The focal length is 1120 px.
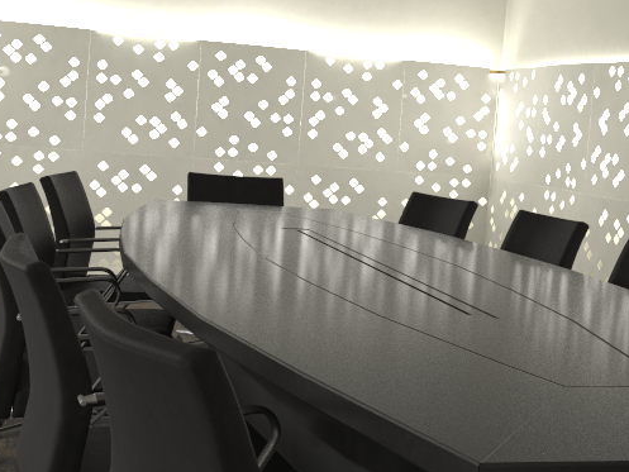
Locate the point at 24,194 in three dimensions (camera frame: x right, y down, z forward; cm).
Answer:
(-86, -13, 339)

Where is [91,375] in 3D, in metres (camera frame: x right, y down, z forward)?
(-0.51, 0.32, 2.64)

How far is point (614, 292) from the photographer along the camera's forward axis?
2.67m

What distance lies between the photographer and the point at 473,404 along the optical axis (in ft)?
4.85

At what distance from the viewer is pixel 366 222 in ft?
13.6

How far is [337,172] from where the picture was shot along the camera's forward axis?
6.44 m

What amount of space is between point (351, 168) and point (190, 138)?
94cm

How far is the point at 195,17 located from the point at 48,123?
101 cm

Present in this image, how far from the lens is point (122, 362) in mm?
1358

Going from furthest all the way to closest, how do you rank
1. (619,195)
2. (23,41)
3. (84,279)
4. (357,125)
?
(357,125) > (23,41) > (619,195) > (84,279)

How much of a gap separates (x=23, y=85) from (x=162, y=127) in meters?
0.79

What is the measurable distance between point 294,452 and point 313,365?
2.49 ft

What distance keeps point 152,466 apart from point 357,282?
120cm

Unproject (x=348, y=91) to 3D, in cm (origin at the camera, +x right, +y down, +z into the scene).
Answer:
(20, -85, 656)

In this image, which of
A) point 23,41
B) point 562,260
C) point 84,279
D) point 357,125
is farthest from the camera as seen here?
point 357,125

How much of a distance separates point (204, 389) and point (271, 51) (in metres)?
5.18

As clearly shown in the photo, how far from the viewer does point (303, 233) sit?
3.60 metres

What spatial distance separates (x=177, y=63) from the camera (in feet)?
20.3

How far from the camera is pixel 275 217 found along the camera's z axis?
13.3 ft

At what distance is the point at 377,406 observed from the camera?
1431mm

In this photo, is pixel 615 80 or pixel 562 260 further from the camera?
pixel 615 80

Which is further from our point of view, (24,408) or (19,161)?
(19,161)

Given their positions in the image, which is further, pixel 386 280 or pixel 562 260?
pixel 562 260
